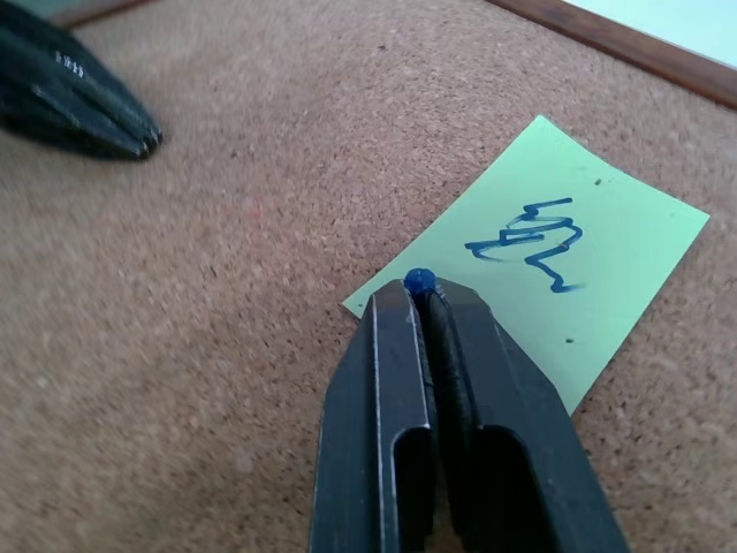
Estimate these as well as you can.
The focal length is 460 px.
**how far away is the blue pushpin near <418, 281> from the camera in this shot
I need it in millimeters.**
Approximately 102 mm

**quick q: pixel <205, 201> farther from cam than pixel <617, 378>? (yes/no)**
Yes

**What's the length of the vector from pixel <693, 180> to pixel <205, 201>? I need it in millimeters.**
Approximately 139 mm

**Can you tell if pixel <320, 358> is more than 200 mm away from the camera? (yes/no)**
No

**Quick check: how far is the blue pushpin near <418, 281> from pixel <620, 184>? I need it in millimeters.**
Approximately 68 mm

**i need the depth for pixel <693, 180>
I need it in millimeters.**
Approximately 124 mm

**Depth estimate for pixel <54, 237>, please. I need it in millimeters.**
Approximately 130 mm

